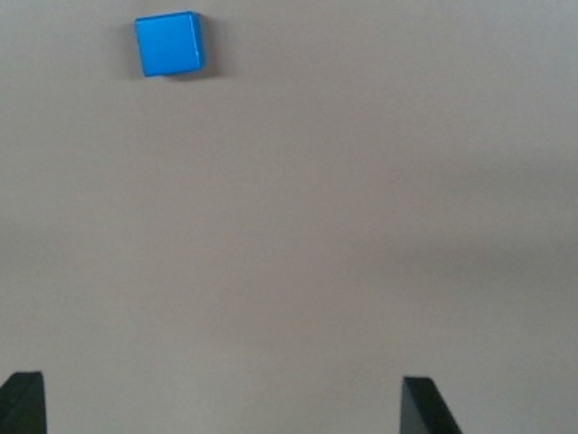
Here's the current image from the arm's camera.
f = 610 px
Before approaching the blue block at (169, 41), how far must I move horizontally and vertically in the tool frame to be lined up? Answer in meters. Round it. In the end effector's frame, pointing the fingers straight at the blue block at (169, 41) calls for a shift of 0.07m left and 0.13m up.
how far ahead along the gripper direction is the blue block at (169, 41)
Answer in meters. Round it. In the gripper's forward direction, the gap from the tips to the blue block at (169, 41) measures 0.37m.
